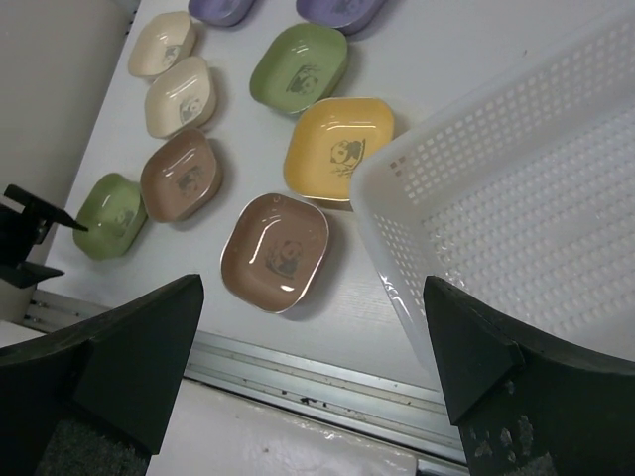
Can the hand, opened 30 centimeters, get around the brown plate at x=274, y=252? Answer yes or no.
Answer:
Yes.
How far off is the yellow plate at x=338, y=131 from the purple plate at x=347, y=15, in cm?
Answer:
Looks like 20.7 centimeters.
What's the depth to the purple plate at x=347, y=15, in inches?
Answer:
Depth: 23.5 inches.
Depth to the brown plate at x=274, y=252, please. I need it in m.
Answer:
I'd estimate 0.527 meters.
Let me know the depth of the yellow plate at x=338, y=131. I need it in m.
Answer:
It's about 0.537 meters away.
